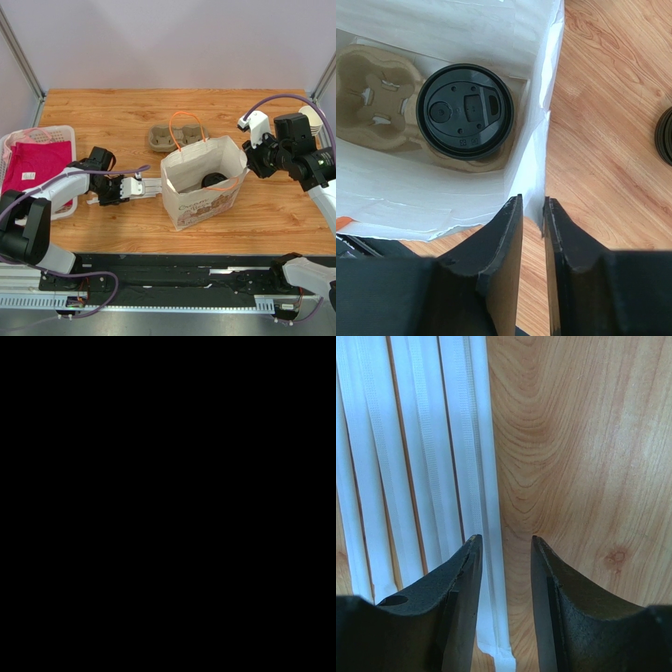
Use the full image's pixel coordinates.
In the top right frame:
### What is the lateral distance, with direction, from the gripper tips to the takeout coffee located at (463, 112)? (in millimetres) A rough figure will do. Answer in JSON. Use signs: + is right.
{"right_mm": -62}

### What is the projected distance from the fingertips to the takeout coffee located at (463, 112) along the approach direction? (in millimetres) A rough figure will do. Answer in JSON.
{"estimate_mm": 124}

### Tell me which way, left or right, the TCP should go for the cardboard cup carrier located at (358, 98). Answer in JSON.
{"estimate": "left"}

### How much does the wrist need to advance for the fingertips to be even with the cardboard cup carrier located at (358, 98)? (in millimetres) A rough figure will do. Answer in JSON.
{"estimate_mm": 205}

